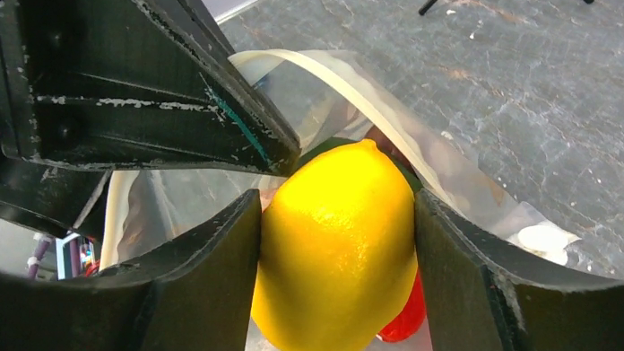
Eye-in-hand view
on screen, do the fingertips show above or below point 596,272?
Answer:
above
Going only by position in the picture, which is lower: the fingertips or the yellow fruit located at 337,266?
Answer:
the yellow fruit located at 337,266
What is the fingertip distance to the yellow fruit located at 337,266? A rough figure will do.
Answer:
3 centimetres
